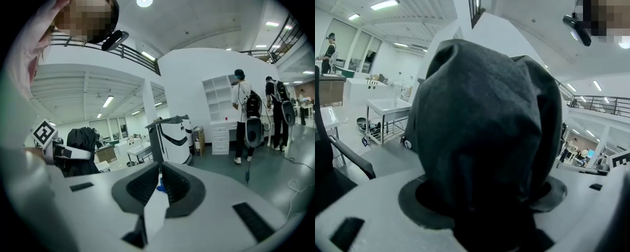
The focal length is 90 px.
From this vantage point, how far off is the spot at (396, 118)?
1.25 m
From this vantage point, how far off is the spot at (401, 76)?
4.49 m
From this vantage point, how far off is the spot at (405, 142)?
1.26 m
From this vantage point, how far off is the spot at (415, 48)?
3.56 m
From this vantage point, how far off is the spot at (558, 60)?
3.91 m
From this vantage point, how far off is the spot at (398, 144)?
1.25 m
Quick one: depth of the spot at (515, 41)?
1.85 m
